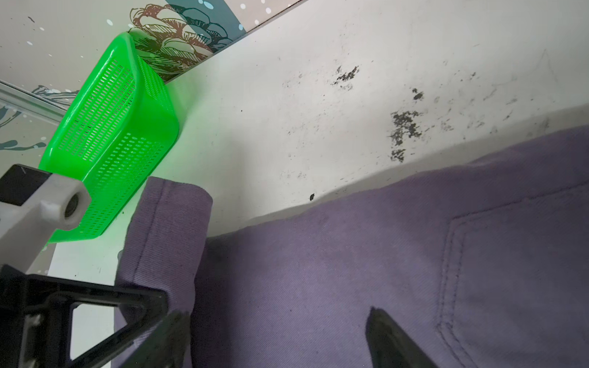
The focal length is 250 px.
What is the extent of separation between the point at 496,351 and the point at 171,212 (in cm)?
23.3

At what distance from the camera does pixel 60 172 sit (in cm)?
53.0

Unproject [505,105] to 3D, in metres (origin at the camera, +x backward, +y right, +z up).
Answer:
(-0.198, 0.160, 0.056)

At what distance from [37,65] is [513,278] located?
2.837 feet

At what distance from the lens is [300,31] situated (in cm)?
33.4

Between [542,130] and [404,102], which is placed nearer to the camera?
[542,130]

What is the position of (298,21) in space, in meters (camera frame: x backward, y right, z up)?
(-0.342, 0.004, 0.212)

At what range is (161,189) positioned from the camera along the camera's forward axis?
19.0 centimetres

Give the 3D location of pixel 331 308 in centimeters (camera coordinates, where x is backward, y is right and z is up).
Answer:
(-19.8, 2.8, -9.2)

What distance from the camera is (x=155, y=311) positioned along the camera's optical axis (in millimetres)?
163

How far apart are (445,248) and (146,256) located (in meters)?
0.210

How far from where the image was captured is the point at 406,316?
0.183m

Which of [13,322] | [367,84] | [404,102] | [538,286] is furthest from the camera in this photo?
[367,84]

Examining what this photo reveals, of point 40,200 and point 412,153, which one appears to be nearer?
point 40,200

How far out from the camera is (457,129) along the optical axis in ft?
0.689

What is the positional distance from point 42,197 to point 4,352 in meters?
0.088

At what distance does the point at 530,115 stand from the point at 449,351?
0.541ft

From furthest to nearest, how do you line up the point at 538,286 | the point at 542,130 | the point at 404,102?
the point at 404,102
the point at 542,130
the point at 538,286

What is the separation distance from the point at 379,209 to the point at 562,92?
0.144m

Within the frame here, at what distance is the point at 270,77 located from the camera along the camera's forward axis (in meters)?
0.342

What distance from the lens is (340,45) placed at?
29.4cm

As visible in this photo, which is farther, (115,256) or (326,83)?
(115,256)

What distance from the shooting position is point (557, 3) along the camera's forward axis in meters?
0.199
